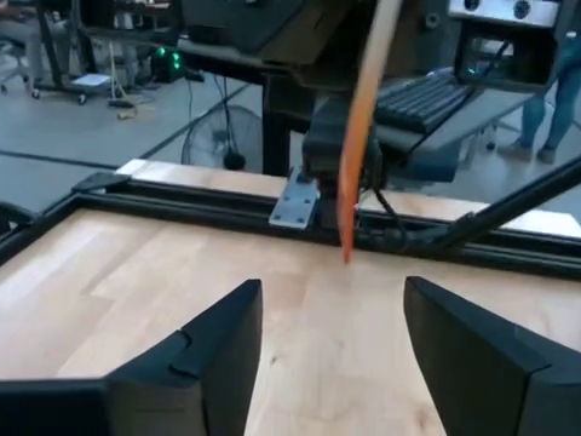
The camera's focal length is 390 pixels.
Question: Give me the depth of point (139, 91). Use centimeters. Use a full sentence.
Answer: Seen from the camera, point (139, 91) lies at a depth of 432.3 cm.

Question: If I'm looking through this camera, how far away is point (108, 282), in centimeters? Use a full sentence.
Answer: The z-distance from the camera to point (108, 282) is 42.9 cm.

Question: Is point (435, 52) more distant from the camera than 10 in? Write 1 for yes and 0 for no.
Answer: 0

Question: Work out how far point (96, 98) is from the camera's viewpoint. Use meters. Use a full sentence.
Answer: Along the camera's viewing axis, point (96, 98) is 4.058 m out.

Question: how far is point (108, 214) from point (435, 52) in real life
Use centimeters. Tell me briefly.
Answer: Straight-line distance, point (435, 52) to point (108, 214): 51.3 cm.

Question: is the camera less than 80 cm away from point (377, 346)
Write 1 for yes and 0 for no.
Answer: 1

